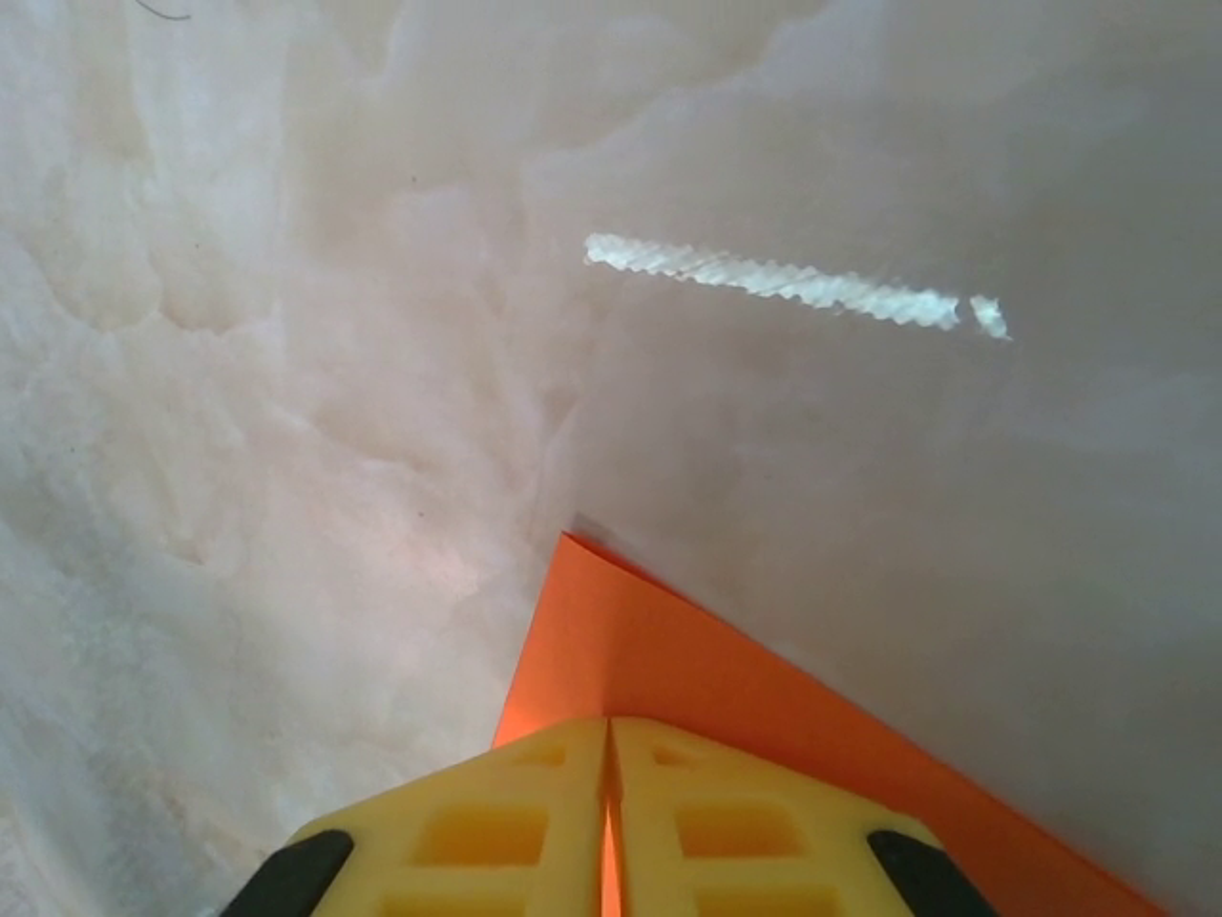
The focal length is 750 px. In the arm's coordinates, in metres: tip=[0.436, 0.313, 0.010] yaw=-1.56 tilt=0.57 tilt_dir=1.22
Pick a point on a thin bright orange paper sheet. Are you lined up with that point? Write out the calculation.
Thin bright orange paper sheet: pixel (617, 644)
Spot straight below the gripper: (619, 747)
Error right in the picture ≈ 0.000 m
Error up in the picture ≈ 0.015 m
Picture right, in the arm's axes = (cos(yaw), sin(yaw)) = (cos(-1.56), sin(-1.56)) = (0.011, -1.000)
Picture up, in the arm's axes = (-sin(yaw), cos(yaw)) = (1.000, 0.011)
Move = error right × picture right + error up × picture up = 0.000 × (0.011, -1.000) + 0.015 × (1.000, 0.011) = (0.015, 0.000) m
Goal = tip + move = (0.436, 0.313) + (0.015, 0.000) = (0.451, 0.313) m
Length of the move = √(0.015² + 0.000²) = 0.015 m
Lined up (within 0.02 m)? 0.015 < 0.02, so yes
